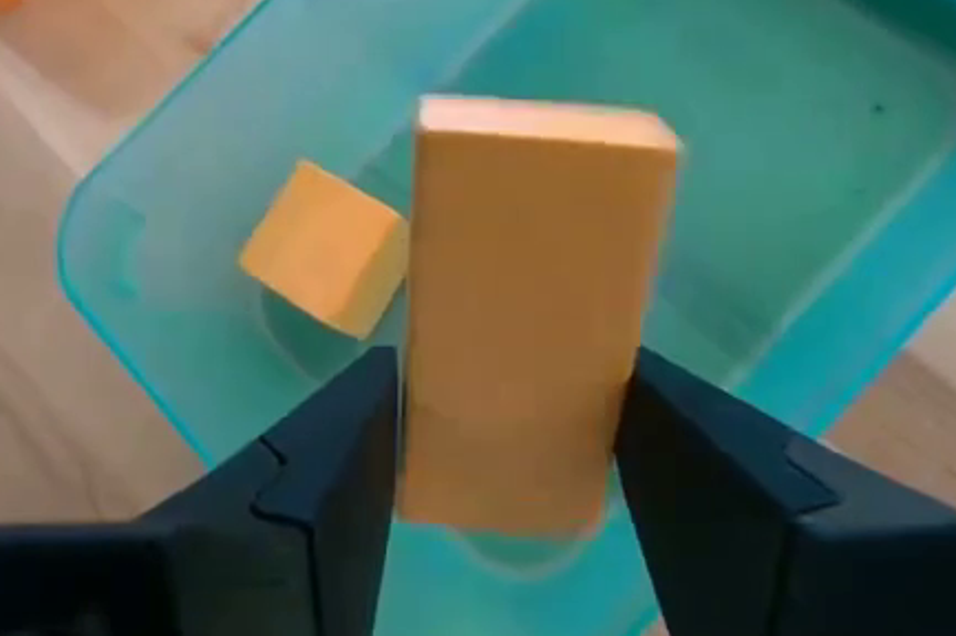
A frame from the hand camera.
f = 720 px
In the pointing direction, the distance still to close between the jaws and the teal bin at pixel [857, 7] is 3.9 in.
For the TCP to aim directly at the teal bin, the required in-plane correction is 3.8 in to the right and 2.0 in up.
